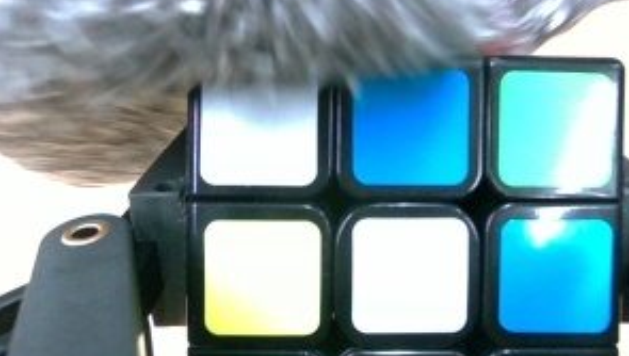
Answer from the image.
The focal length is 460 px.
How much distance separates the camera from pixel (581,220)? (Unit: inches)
~2.8 in
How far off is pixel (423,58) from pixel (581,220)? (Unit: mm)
~36 mm
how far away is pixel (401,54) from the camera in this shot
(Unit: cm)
~7.1 cm
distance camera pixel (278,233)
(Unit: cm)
~7.5 cm
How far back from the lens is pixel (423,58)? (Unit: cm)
~7.1 cm
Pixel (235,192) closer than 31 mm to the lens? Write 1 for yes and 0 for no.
0
